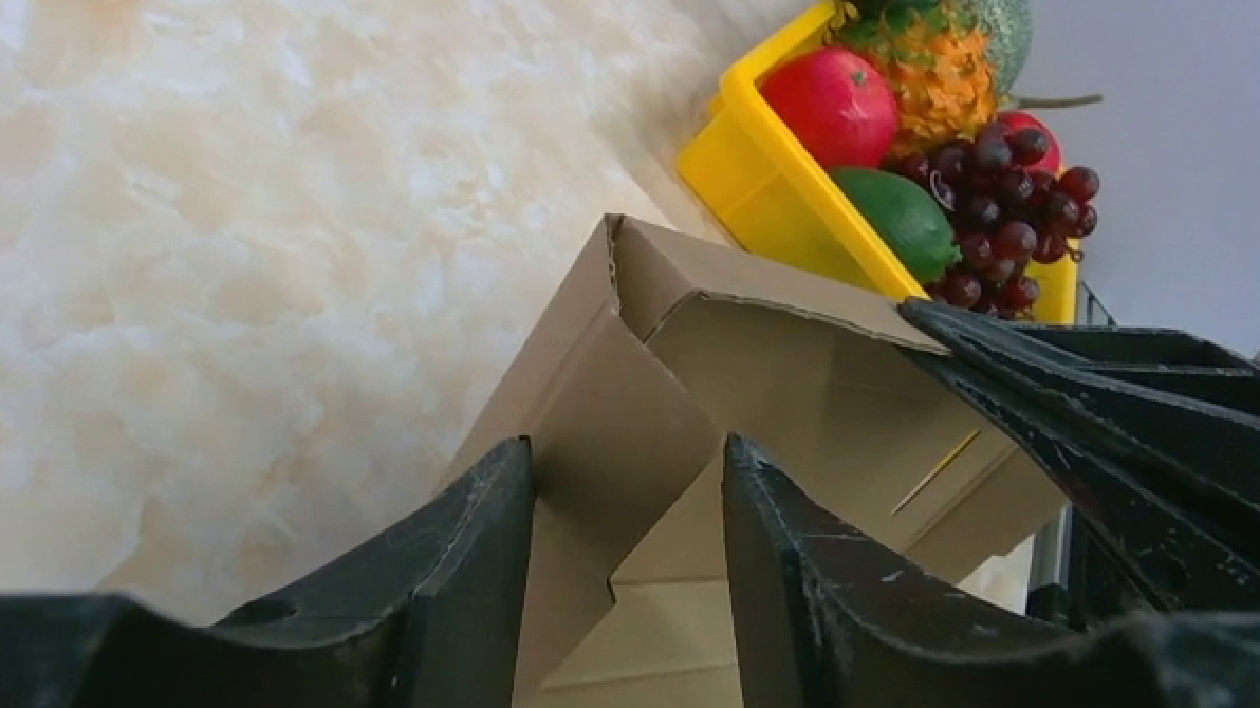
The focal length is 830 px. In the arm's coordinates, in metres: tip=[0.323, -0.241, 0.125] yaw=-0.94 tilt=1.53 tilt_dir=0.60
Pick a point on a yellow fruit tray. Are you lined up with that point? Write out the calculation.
Yellow fruit tray: at (747, 165)
Going straight down, the gripper lands at: (624, 458)
Error right in the image ≈ 0.118 m
Error up in the image ≈ 0.231 m
Image right, in the arm's axes = (cos(yaw), sin(yaw)) = (cos(-0.94), sin(-0.94)) = (0.590, -0.808)
Image up, in the arm's axes = (-sin(yaw), cos(yaw)) = (0.808, 0.590)
Move = error right * image right + error up * image up = 0.118 * (0.590, -0.808) + 0.231 * (0.808, 0.590) = (0.256, 0.041) m
New position = tip + move = (0.323, -0.241) + (0.256, 0.041) = (0.579, -0.200) m
Distance to move = sqrt(0.256^2 + 0.041^2) = 0.259 m
Lined up (within 0.02 m)? 0.259 >= 0.02, so no
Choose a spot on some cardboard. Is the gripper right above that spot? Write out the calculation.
Cardboard: at (677, 341)
Going straight down, the gripper lands at: (624, 458)
Error right in the image ≈ 0.024 m
Error up in the image ≈ 0.047 m
Image right, in the arm's axes = (cos(yaw), sin(yaw)) = (cos(-0.94), sin(-0.94)) = (0.590, -0.808)
Image up, in the arm's axes = (-sin(yaw), cos(yaw)) = (0.808, 0.590)
Move = error right * image right + error up * image up = 0.024 * (0.590, -0.808) + 0.047 * (0.808, 0.590) = (0.052, 0.008) m
New position = tip + move = (0.323, -0.241) + (0.052, 0.008) = (0.375, -0.233) m
Distance to move = sqrt(0.052^2 + 0.008^2) = 0.053 m
Lined up (within 0.02 m)? 0.053 >= 0.02, so no
